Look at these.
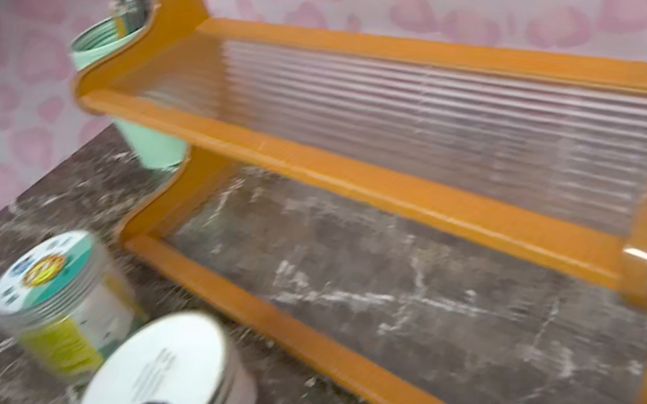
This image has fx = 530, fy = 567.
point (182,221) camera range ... 0.605 m
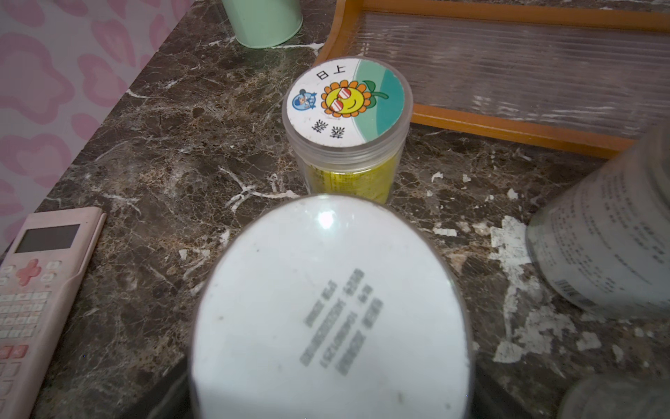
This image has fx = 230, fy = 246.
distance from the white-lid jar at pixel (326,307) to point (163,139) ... 0.303 m
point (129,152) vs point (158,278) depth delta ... 0.070 m
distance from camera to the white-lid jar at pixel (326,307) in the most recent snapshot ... 0.067 m
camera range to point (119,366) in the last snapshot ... 0.178 m
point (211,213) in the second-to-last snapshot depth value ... 0.593 m
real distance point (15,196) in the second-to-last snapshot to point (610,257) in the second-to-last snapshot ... 0.825 m
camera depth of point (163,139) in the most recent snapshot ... 0.277 m
